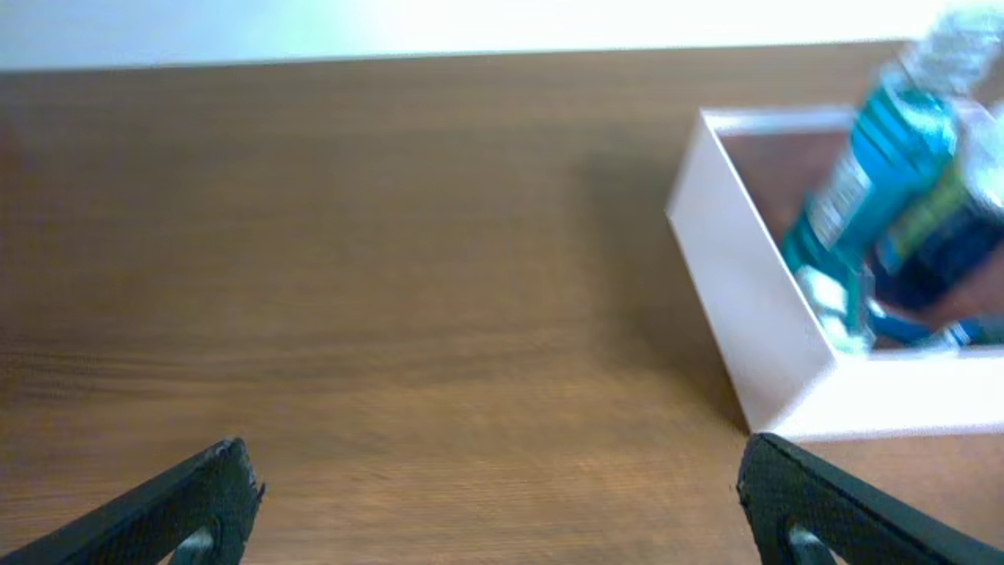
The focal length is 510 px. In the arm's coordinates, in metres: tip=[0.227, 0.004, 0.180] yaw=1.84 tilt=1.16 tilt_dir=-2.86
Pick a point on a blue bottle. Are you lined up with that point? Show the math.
Blue bottle: pixel (894, 159)
Spot straight below the gripper: below the picture
Gap right in the picture ≈ 0.210 m
Gap up in the picture ≈ 0.194 m
Picture right, in the arm's axes = (cos(yaw), sin(yaw)) = (cos(1.84), sin(1.84)) = (-0.266, 0.964)
Picture up, in the arm's axes = (-sin(yaw), cos(yaw)) = (-0.964, -0.266)
Move = gap right × picture right + gap up × picture up = 0.210 × (-0.266, 0.964) + 0.194 × (-0.964, -0.266) = (-0.243, 0.151) m
New position = tip + move = (0.227, 0.004) + (-0.243, 0.151) = (-0.016, 0.155) m
Length of the move = √((-0.243)² + 0.151²) = 0.286 m
Lined up (within 0.02 m)? 0.286 ≥ 0.02, so no
